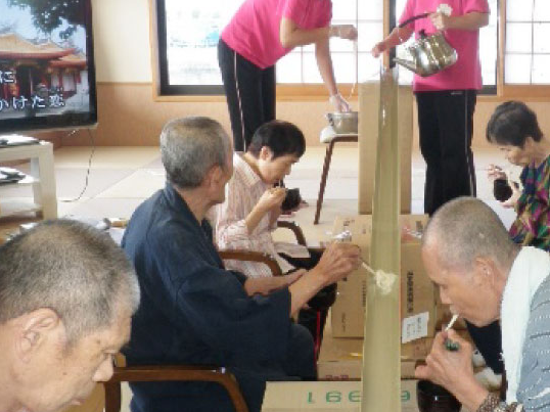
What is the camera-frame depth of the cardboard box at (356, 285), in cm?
258.2
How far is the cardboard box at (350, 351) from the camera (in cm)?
240.6
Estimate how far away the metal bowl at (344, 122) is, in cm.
457.4
